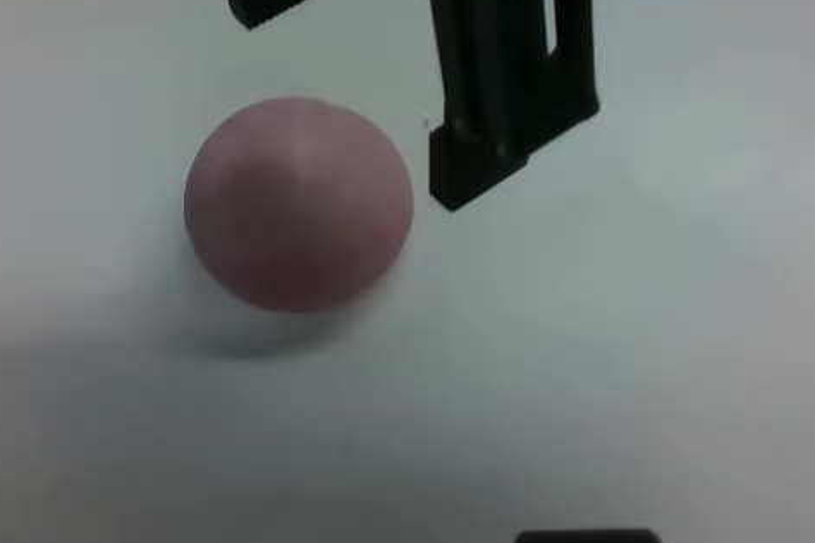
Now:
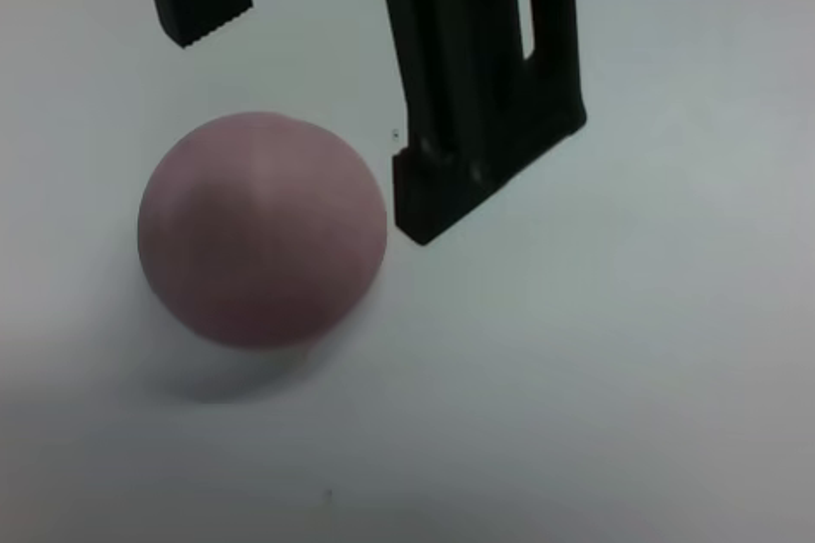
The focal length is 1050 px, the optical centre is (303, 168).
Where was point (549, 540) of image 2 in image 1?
[553, 498]
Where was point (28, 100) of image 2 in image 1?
[84, 74]
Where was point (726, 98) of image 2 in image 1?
[739, 97]
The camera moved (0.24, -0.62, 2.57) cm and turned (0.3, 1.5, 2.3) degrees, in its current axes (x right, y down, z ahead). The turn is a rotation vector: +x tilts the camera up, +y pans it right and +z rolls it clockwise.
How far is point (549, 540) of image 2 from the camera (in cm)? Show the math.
Match in image 1: (553, 498)
Lens distortion: small
Without the rotation = (553, 498) rotated by (-0.3, -1.5, -2.3) degrees = (538, 492)
Parallax in y = 492 − 540 = -48 px
Pixels from centre = 492 − 168 = 324 px
Depth = (focal length × move down − pixels from centre × move ahead) / parallax = (1050 × (-0.62) − 324 × 2.57) / (-48) = (-651 − 832.68) / (-48) = -1483.68 / (-48) = 30.9 cm
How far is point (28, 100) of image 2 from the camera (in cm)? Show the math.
Match in image 1: (84, 74)
Lens distortion: small
Without the rotation = (84, 74) rotated by (-0.3, -1.5, -2.3) degrees = (52, 88)
Parallax in x = 52 − 28 = 24 px
Pixels from centre = 52 − 303 = -251 px
Depth = (focal length × move right − pixels from centre × move ahead) / parallax = (1050 × 0.24 − (-251) × 2.57) / 24 = (252 − (-645.07)) / 24 = 897.07 / 24 = 37.4 cm
